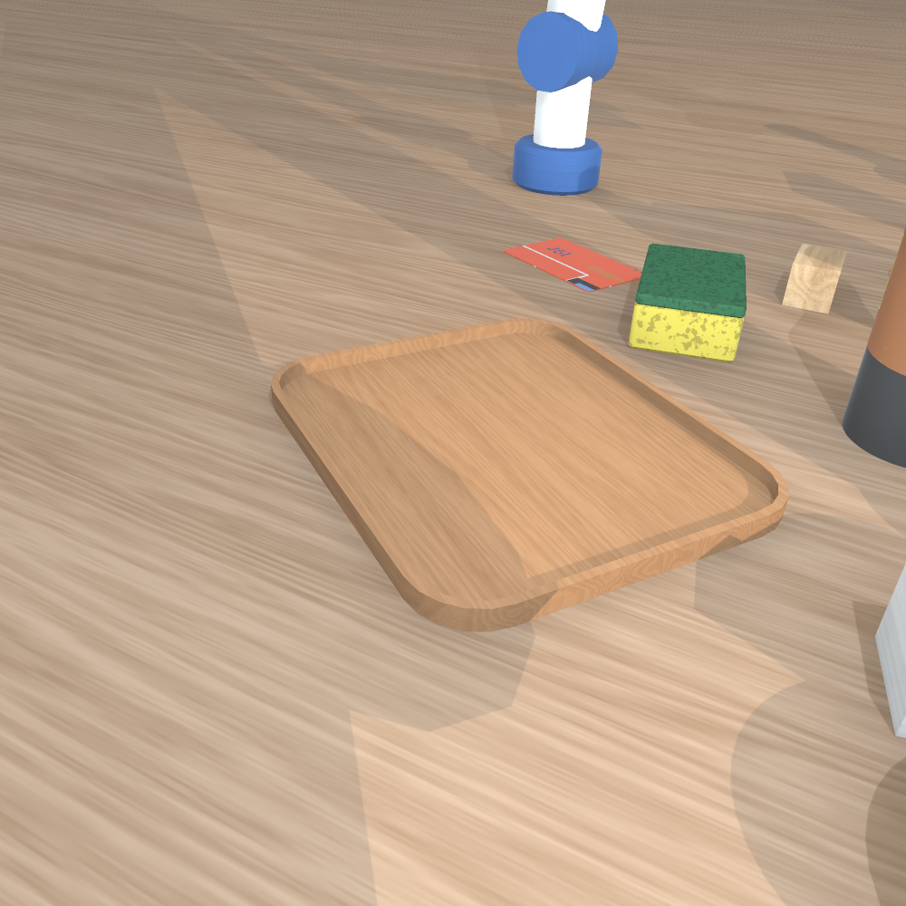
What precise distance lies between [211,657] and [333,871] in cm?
8.2

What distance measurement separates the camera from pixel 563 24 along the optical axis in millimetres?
631

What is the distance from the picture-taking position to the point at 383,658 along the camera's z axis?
26.2 cm

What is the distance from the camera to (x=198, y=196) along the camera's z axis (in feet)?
2.171

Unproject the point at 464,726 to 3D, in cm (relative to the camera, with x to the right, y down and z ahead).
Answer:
(0.3, 7.8, 24.1)

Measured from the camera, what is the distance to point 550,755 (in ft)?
0.768

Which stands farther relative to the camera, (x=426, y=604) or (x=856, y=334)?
(x=856, y=334)

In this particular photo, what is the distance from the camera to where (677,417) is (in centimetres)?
38.4

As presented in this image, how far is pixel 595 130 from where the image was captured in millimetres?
915

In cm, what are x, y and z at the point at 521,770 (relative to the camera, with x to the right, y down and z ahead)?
(1.9, 8.6, 23.0)

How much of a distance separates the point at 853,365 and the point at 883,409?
0.309 ft

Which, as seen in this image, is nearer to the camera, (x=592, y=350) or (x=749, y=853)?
(x=749, y=853)

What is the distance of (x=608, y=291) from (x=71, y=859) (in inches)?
16.58

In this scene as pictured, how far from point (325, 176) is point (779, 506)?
1.742 ft

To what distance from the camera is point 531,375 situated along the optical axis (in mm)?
419

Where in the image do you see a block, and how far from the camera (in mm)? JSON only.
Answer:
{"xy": [814, 278], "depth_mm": 500}

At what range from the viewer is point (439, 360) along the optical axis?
42.9 cm

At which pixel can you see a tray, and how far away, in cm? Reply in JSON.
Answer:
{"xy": [518, 468], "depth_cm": 34.8}

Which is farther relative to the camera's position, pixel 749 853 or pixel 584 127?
pixel 584 127
